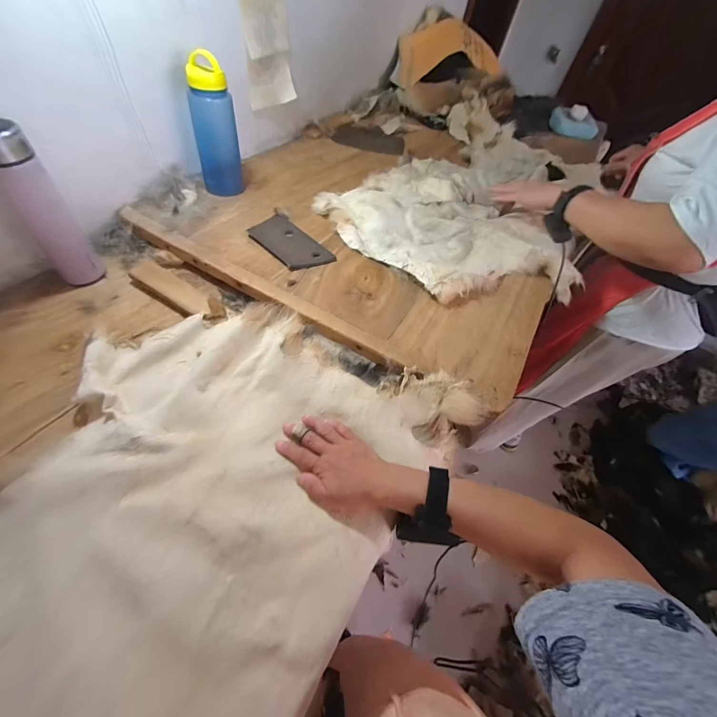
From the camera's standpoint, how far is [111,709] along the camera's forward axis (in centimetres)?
27.4

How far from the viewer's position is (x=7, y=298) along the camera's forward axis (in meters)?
0.542

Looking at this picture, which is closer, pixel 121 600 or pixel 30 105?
pixel 121 600

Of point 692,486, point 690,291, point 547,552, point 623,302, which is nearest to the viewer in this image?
point 547,552

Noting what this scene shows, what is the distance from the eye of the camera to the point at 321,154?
875 mm

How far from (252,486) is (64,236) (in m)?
0.474

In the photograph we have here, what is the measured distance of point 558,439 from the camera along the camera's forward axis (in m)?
1.448

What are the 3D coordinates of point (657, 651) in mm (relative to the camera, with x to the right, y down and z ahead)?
(161, 157, 182)

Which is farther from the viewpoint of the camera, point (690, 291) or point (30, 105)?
point (690, 291)

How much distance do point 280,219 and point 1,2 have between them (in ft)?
1.323

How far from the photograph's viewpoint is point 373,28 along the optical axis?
960mm

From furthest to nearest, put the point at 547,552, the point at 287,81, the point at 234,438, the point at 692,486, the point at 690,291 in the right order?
the point at 692,486 → the point at 287,81 → the point at 690,291 → the point at 234,438 → the point at 547,552

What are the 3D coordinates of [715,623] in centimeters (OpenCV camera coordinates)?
(98.0, 72.9, 93.1)

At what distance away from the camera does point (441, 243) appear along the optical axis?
2.235 ft

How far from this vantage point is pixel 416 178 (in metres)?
0.826

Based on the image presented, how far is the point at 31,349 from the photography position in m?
0.485

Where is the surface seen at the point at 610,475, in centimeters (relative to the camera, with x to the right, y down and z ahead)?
(94.3, 43.9, 126.9)

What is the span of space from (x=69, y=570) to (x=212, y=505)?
5.21 inches

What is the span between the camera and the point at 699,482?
114.4cm

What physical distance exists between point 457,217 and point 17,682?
0.903 metres

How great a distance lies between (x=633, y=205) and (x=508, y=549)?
0.541 m

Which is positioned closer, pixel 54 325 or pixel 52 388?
pixel 52 388

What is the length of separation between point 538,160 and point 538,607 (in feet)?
3.576
